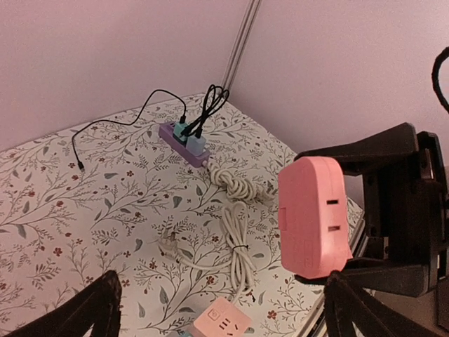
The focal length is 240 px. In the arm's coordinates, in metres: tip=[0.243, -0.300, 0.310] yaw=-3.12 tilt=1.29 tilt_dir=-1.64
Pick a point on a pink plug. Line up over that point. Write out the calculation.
Pink plug: pixel (222, 319)
Going straight down, the gripper lands: below the picture
Offset right in the picture ≈ 0.068 m
Offset up in the picture ≈ 0.032 m
Picture right, in the arm's axes = (cos(yaw), sin(yaw)) = (cos(-3.12), sin(-3.12)) = (-1.000, -0.022)
Picture up, in the arm's axes = (-sin(yaw), cos(yaw)) = (0.022, -1.000)
Move = offset right × picture right + offset up × picture up = 0.068 × (-1.000, -0.022) + 0.032 × (0.022, -1.000) = (-0.067, -0.033) m
Goal = tip + move = (0.243, -0.300) + (-0.067, -0.033) = (0.176, -0.333) m
Distance to move = √((-0.067)² + (-0.033)²) = 0.075 m
Lined up to begin with (within 0.02 m)? 0.075 ≥ 0.02, so no
